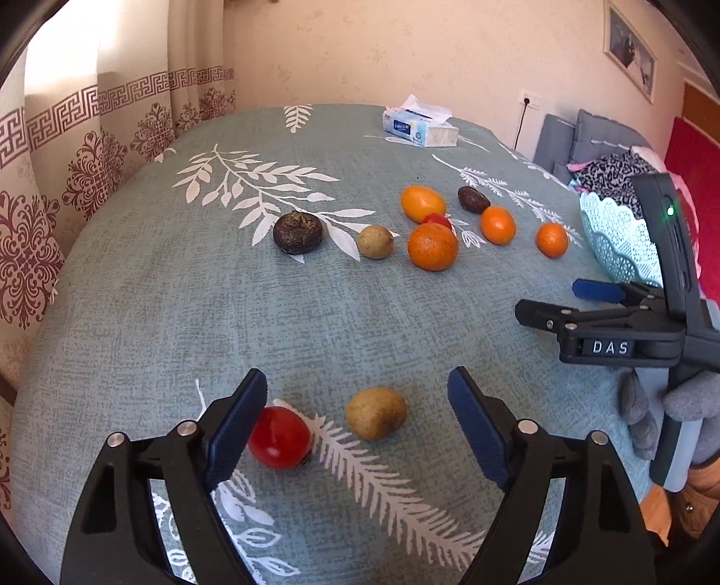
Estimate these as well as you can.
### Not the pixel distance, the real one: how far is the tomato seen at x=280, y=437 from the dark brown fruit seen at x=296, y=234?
Approximately 5.8 in.

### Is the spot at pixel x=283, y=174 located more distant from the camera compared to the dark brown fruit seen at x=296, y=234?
Yes

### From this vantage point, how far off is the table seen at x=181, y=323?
Roughly 6.0 in.

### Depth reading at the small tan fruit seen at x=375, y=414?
About 4.5 in.

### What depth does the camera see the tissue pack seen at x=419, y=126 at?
Around 16.3 in.

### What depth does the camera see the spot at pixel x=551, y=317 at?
I'd say 5.7 in.

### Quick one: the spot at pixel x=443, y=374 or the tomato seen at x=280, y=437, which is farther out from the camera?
The spot at pixel x=443, y=374.

